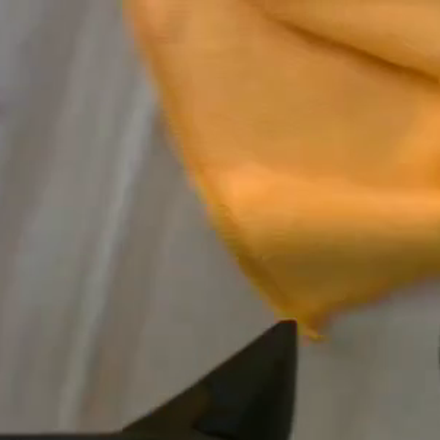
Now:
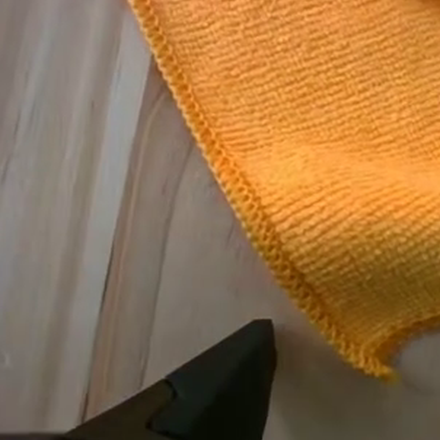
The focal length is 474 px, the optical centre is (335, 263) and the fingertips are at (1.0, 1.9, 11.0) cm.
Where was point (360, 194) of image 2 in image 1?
[307, 205]
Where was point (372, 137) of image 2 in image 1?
[317, 163]
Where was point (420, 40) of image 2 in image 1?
[355, 93]
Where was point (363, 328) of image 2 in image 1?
[305, 303]
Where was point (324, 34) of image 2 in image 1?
[284, 85]
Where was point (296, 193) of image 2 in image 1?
[258, 203]
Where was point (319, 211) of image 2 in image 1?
[275, 217]
